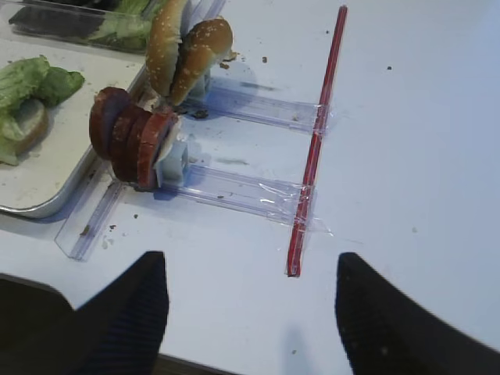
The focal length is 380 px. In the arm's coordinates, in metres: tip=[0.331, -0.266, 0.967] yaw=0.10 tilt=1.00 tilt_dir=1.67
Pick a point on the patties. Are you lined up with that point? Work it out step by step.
Patties: at (133, 144)
Where the gripper would land if lowered vertically: (248, 374)
Error right in the picture ≈ -0.091 m
Error up in the picture ≈ 0.154 m
Picture right, in the arm's axes = (cos(yaw), sin(yaw)) = (cos(0.10), sin(0.10)) = (0.995, 0.100)
Picture up, in the arm's axes = (-sin(yaw), cos(yaw)) = (-0.100, 0.995)
Move = error right · picture right + error up · picture up = -0.091 · (0.995, 0.100) + 0.154 · (-0.100, 0.995) = (-0.106, 0.144) m
Goal = tip + move = (0.331, -0.266) + (-0.106, 0.144) = (0.225, -0.122) m
Length of the move = √((-0.106)² + 0.144²) = 0.179 m
Lined up (within 0.02 m)? 0.179 ≥ 0.02, so no
